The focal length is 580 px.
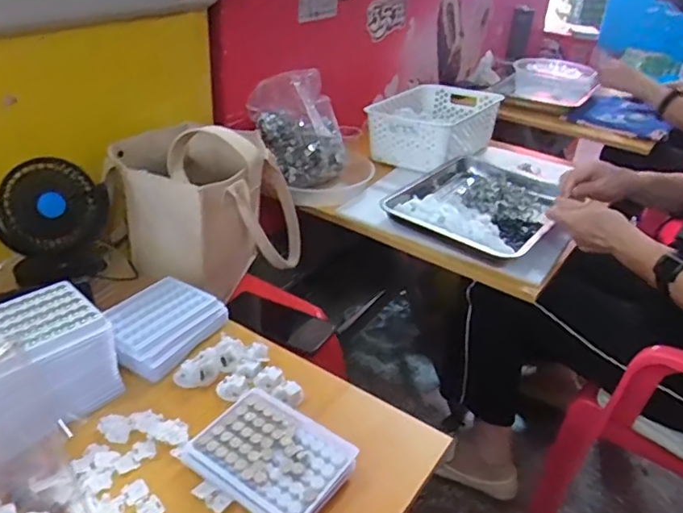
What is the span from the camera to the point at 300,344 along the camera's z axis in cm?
79.3

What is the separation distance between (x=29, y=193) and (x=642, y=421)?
895mm

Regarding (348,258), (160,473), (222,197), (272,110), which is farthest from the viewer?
(348,258)

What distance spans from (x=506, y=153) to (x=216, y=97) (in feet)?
2.234

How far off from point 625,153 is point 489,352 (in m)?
0.803

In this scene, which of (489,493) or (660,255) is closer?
(660,255)

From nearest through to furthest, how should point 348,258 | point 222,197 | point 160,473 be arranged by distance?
point 160,473 < point 222,197 < point 348,258

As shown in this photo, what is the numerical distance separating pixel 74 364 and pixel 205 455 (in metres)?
0.148

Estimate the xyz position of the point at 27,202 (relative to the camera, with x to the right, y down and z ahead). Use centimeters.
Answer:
(-34.7, -6.0, 63.5)

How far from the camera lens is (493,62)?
1.877 meters

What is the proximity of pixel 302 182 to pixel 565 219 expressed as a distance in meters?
0.475

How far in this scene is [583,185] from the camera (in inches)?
42.02

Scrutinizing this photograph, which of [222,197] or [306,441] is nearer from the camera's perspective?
[306,441]

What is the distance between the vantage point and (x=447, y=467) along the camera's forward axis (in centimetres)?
115.5

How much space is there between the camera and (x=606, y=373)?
0.894 m

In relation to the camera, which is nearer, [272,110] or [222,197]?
[222,197]

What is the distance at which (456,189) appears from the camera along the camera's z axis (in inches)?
45.42

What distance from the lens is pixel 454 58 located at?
1775mm

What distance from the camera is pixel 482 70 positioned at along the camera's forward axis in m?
1.881

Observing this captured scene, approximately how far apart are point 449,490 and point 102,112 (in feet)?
3.084

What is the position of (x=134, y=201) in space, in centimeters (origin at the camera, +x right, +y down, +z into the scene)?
(-26.3, -7.0, 73.1)

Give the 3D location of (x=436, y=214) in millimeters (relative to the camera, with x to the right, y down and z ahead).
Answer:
(157, -70, 963)

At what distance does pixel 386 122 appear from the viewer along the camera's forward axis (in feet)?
3.979
